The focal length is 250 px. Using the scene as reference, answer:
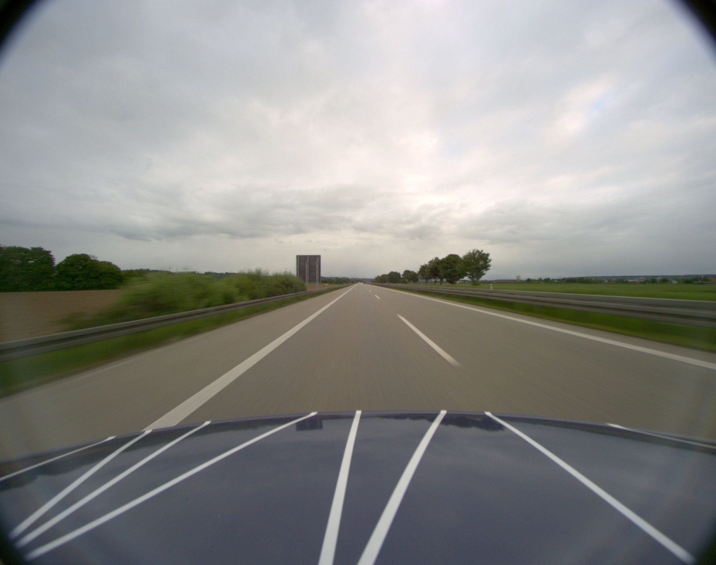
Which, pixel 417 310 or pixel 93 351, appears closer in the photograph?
pixel 93 351

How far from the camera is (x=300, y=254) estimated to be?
150 feet

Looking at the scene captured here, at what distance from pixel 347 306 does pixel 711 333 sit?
1419 centimetres

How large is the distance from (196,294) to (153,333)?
26.2 ft

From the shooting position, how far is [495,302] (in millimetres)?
13662

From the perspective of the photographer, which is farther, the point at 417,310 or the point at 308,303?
the point at 308,303

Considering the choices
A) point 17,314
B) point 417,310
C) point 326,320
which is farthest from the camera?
point 17,314

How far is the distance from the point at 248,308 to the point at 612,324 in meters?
14.0

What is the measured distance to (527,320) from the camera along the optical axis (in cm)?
952

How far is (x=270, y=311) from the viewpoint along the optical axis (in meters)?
14.9

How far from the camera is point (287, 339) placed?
299 inches

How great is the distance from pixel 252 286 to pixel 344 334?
53.8 feet

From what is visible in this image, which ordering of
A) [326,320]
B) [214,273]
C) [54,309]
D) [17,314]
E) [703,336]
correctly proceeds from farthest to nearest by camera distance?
[54,309], [17,314], [214,273], [326,320], [703,336]

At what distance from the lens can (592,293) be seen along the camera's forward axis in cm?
2513

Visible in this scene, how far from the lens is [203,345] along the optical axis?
7234mm

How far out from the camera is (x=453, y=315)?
11366mm

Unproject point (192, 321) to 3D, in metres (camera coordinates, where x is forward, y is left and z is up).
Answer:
(8.38, 5.56, -1.21)

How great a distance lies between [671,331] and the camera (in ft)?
21.2

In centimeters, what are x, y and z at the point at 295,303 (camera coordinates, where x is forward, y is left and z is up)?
(2056, 522, -146)

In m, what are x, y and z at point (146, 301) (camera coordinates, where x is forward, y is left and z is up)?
(12.54, 10.60, -0.78)

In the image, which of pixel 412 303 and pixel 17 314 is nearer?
pixel 412 303

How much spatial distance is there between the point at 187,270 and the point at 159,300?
256 centimetres

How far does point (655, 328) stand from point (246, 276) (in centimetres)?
2514
